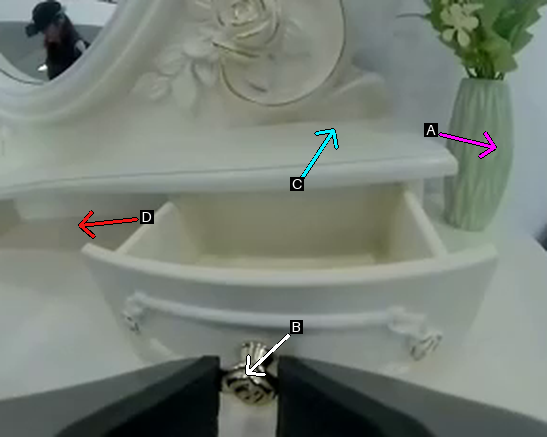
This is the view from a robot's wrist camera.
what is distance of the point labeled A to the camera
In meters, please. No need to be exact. roughly 0.19 metres
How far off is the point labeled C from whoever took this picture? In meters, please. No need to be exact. roughly 0.22 metres
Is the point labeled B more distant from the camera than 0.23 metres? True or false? false
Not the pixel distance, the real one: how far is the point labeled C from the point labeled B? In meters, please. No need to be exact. roughly 0.18 metres
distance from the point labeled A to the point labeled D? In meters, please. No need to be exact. roughly 0.44 metres
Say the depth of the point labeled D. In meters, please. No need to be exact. roughly 0.32 metres
